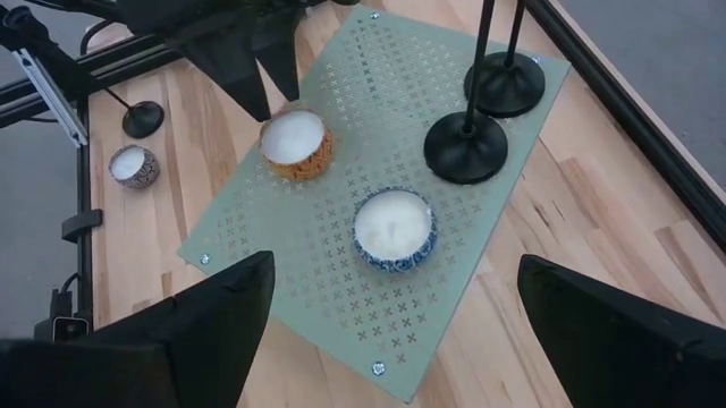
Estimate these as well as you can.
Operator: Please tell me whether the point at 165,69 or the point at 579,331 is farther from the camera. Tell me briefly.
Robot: Probably the point at 165,69.
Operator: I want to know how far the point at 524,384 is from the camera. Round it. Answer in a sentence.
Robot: I'd estimate 37 centimetres.
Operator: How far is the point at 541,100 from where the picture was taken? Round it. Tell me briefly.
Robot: Somewhere near 32 centimetres.
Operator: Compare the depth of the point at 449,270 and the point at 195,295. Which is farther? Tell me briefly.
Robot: Looks like the point at 449,270.
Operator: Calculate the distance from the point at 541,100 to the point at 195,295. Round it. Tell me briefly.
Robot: About 33 centimetres.
